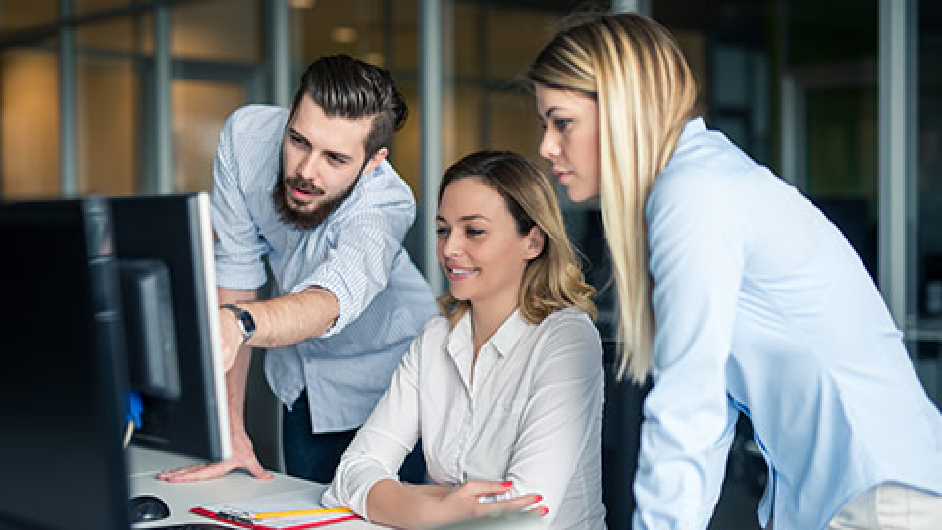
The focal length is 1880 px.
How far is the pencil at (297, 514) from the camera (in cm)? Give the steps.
Edge pixels: (252, 516), (353, 512)
Physical span across the view: about 14.3 cm
Span in pixels = sqrt((353 - 252)^2 + (516 - 512)^2) = 101 px
Distance from the camera = focal length * physical span / span in pixels = 1880 * 14.3 / 101 = 266.2 cm
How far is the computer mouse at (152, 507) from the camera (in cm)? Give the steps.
Edge pixels: (129, 509), (169, 509)
Physical span across the view: about 5.7 cm
Span in pixels = 169 - 129 = 40 px
Distance from the camera = focal length * physical span / span in pixels = 1880 * 5.7 / 40 = 267.9 cm
